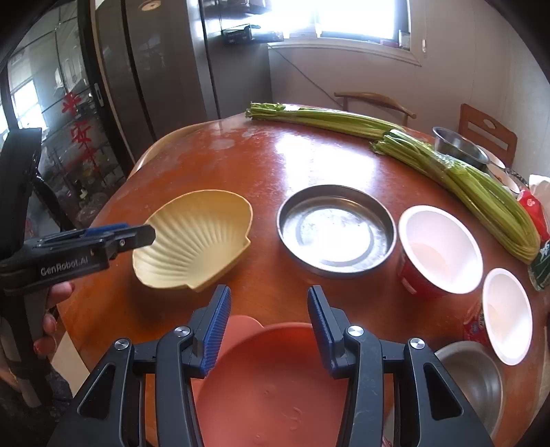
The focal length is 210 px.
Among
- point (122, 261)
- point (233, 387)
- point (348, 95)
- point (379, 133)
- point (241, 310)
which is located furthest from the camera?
point (348, 95)

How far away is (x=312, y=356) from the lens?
14.2 cm

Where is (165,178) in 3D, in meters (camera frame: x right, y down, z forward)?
(-0.203, -0.109, 0.360)

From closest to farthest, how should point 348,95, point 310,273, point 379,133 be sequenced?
point 310,273 < point 379,133 < point 348,95

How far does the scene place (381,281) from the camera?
19.6 centimetres

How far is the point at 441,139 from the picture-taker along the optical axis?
32.0 centimetres

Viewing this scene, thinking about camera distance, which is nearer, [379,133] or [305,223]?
[305,223]

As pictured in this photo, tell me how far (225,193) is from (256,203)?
0.047 m

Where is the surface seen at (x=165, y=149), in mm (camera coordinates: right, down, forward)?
(-269, -219, 462)

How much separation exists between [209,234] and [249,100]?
1.052 m

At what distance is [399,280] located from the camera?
19.2 cm

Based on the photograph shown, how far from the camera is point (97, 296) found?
0.199 meters

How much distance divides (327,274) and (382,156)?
311 millimetres

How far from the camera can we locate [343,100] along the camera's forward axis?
104.3 centimetres

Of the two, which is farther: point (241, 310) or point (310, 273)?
point (310, 273)

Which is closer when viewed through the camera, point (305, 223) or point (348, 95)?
point (305, 223)

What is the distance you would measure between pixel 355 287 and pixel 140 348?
189 millimetres

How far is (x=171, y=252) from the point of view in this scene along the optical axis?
0.231 metres

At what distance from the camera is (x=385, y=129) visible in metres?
0.375

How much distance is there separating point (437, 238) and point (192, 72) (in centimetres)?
95.1

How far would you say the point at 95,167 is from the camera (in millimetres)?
1185

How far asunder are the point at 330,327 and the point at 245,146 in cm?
41.0

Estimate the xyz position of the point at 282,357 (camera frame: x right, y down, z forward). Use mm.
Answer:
(9, 95, 144)
